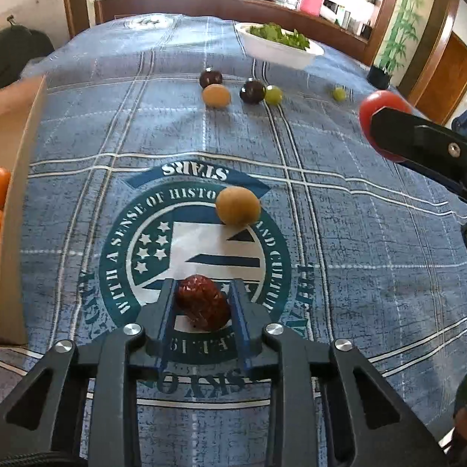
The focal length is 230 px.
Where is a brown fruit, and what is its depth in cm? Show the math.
Location: (237, 204)
Opposite edges: (215, 206), (260, 206)
Apparent size = 260 - 215 = 45 px
Real size: about 2.8 cm
Distance from the camera = focal length * real size / apparent size = 230 * 2.8 / 45 = 14.3 cm
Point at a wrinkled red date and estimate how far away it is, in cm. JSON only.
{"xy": [200, 298], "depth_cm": 10.6}
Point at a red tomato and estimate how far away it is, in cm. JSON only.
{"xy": [381, 100], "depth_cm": 6.7}
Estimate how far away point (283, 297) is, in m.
0.129
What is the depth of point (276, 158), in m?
0.186
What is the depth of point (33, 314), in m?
0.108
